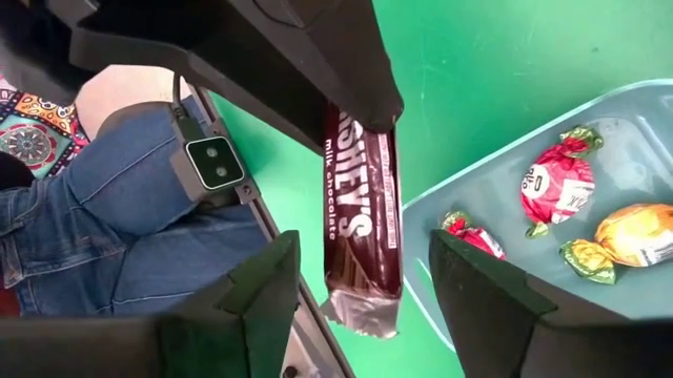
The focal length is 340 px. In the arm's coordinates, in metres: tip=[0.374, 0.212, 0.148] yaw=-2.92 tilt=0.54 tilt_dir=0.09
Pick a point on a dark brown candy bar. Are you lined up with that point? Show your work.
Dark brown candy bar: pixel (363, 237)
Where the gripper would land: (368, 246)
Error right in the picture ≈ 0.005 m
Error up in the picture ≈ 0.009 m
Picture right, in the arm's axes = (cos(yaw), sin(yaw)) = (cos(-2.92), sin(-2.92)) = (-0.976, -0.220)
Picture up, in the arm's axes = (-sin(yaw), cos(yaw)) = (0.220, -0.976)
Move = error right × picture right + error up × picture up = 0.005 × (-0.976, -0.220) + 0.009 × (0.220, -0.976) = (-0.003, -0.010) m
New position = tip + move = (0.374, 0.212) + (-0.003, -0.010) = (0.371, 0.202) m
Length of the move = √((-0.003)² + (-0.010)²) = 0.010 m
Lined up (within 0.02 m)? 0.010 < 0.02, so yes
